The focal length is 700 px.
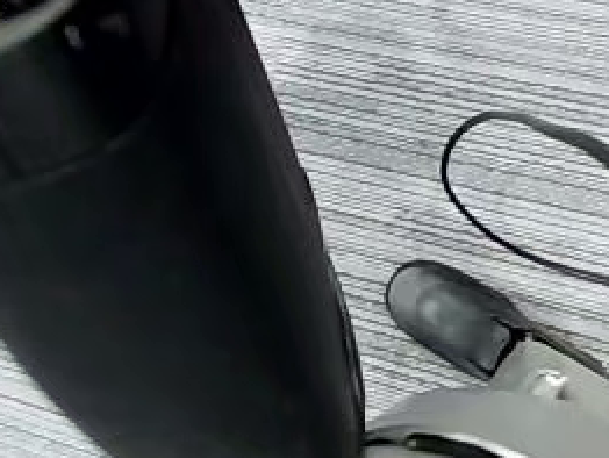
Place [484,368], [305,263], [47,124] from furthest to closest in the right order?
[484,368] > [305,263] > [47,124]

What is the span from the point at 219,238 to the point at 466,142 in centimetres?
58.0

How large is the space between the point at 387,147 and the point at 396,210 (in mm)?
58

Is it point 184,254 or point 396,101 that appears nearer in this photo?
point 184,254

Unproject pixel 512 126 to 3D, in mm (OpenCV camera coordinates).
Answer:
(187, -91, 610)

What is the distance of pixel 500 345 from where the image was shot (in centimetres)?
56.5

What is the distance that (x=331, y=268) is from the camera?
8.9 cm

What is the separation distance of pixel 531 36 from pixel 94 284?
2.006ft

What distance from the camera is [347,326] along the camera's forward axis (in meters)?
0.10

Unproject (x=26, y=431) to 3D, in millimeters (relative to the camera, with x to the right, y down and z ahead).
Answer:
(-258, 185, 708)

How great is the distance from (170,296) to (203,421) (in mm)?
21

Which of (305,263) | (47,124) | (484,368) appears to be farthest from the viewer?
(484,368)

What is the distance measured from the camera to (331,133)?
64.7 cm

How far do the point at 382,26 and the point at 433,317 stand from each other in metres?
0.27

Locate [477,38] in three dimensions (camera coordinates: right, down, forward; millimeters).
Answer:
(160, -174, 614)

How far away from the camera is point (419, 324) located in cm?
60.6

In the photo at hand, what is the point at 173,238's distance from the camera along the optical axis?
6.2 centimetres

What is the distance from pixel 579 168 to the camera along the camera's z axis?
0.60 meters

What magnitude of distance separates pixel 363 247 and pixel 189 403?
1.866 ft

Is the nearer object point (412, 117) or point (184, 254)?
point (184, 254)

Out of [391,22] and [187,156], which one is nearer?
[187,156]

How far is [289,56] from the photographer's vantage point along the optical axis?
654mm

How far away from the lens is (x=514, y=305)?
602 millimetres
